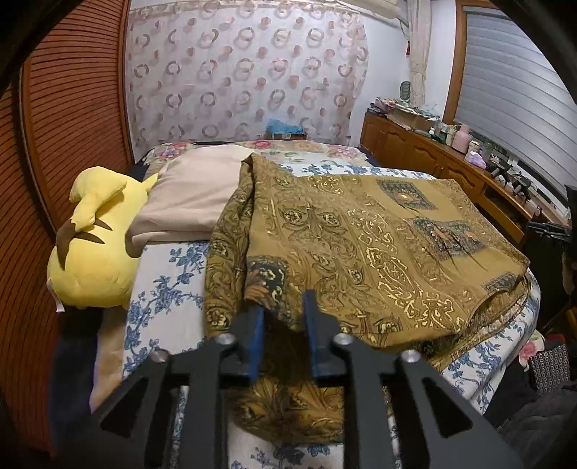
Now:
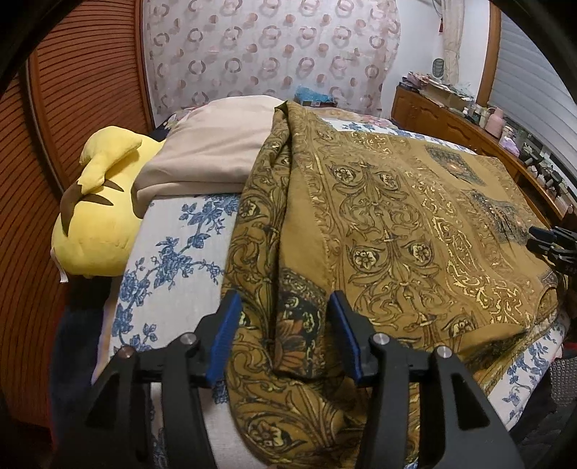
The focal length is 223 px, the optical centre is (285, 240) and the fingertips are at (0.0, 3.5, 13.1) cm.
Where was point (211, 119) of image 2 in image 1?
[188, 172]
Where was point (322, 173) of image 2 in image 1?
[275, 215]
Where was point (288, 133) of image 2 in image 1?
[252, 186]
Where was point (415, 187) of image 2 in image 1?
[354, 224]
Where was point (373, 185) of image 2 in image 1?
[317, 224]
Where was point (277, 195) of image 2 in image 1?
[242, 242]
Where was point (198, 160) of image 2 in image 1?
[180, 213]
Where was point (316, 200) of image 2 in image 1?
[269, 233]
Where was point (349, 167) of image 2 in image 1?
[297, 210]
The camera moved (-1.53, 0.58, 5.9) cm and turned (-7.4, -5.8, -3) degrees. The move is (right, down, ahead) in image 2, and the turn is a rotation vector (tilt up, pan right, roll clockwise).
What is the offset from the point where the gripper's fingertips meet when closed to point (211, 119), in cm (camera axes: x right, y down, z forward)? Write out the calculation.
In image 1: (188, 172)
Lens distortion: too large to triangulate
Depth by eye: about 24.4 cm
Right of the camera: about -9.6 cm
Down from the camera: about -15.5 cm
From the fingertips = (right, down, depth) - fingertips = (-9.6, -15.5, 24.4) - (0.0, 3.5, 13.1) = (-9.6, -19.0, 11.3) cm
Between the fingers? no
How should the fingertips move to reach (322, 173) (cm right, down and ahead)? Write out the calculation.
In image 1: (275, 215)
Lens distortion: too large to triangulate
Depth by eye: about 17.7 cm
Right of the camera: about 3.0 cm
Down from the camera: about -5.5 cm
From the fingertips = (right, down, depth) - fingertips = (3.0, -5.5, 17.7) - (0.0, 3.5, 13.1) = (3.0, -9.0, 4.6) cm
Between the fingers? no
